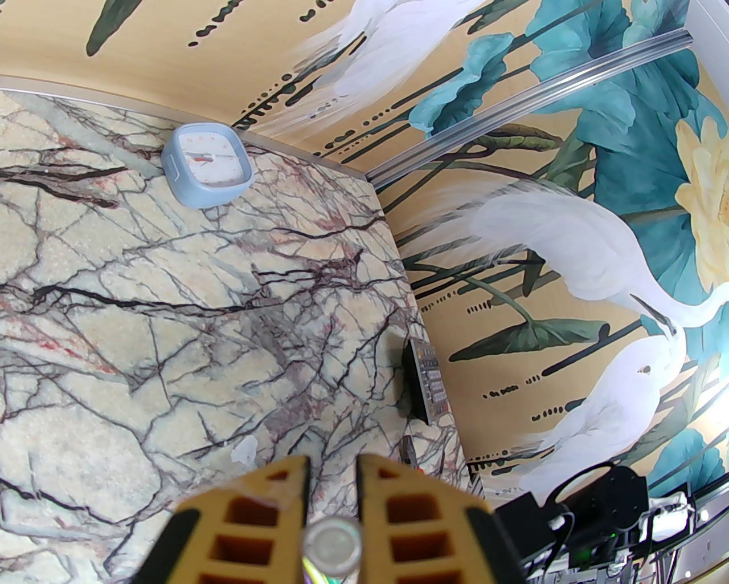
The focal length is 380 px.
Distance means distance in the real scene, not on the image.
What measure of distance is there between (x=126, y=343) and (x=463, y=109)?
70.3 cm

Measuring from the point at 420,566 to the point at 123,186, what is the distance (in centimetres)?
36.6

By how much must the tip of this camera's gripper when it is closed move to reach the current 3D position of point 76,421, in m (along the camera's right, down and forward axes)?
(-0.176, 0.055, 0.117)

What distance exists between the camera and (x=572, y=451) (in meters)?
0.628

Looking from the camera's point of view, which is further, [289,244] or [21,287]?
[289,244]

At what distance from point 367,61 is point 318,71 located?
0.072 m

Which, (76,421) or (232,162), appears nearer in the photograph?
(76,421)

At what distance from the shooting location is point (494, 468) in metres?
0.726

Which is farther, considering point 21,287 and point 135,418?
point 135,418

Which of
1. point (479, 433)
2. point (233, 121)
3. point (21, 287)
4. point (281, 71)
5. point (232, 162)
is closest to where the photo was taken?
point (21, 287)

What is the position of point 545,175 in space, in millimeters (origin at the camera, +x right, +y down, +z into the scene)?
(438, -213, 659)

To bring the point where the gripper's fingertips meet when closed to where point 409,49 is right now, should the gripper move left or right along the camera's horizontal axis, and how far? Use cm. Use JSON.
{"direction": "right", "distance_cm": 11.6}

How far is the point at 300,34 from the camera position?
37.4cm

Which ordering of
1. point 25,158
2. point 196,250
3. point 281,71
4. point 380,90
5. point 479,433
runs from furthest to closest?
point 479,433, point 380,90, point 281,71, point 196,250, point 25,158

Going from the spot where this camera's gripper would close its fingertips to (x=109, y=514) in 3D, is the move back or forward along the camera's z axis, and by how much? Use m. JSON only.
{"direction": "forward", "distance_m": 0.103}

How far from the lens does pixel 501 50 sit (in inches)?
19.20

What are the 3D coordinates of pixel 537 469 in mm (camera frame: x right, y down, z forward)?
(463, 422, 670)

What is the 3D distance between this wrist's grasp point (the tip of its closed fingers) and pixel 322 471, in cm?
33.7

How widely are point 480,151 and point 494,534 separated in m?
0.807

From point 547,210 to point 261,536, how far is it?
77.9cm

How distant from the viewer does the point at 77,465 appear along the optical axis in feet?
0.638

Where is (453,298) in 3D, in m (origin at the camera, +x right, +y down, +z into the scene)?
(0.260, 0.038, 0.780)

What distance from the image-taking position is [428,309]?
0.811 meters

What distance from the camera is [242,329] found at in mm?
376

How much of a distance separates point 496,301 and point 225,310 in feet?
1.886

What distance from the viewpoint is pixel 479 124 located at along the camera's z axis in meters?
0.709

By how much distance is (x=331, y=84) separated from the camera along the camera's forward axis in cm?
49.0
